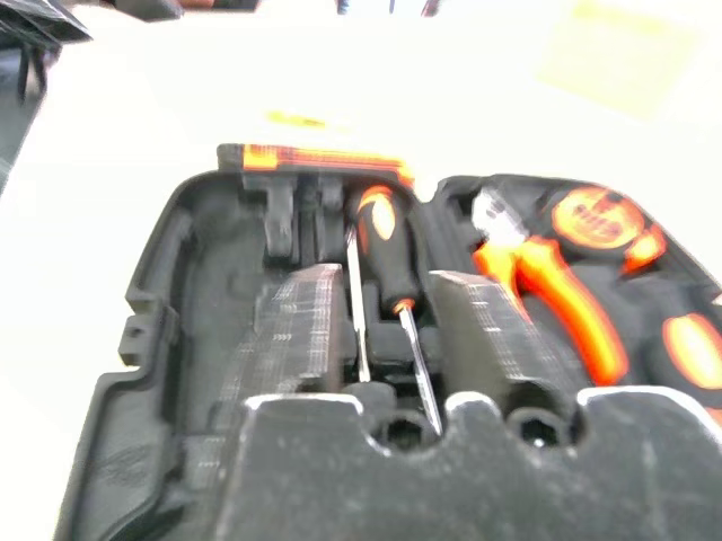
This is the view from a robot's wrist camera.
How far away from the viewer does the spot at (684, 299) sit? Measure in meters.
0.218 meters

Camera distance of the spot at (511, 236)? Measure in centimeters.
24.7 centimeters

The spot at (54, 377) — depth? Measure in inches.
7.3 inches

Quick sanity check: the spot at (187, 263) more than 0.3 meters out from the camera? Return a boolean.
False

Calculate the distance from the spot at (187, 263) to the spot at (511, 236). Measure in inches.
6.8 inches

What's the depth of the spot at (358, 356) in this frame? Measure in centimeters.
18.5 centimeters

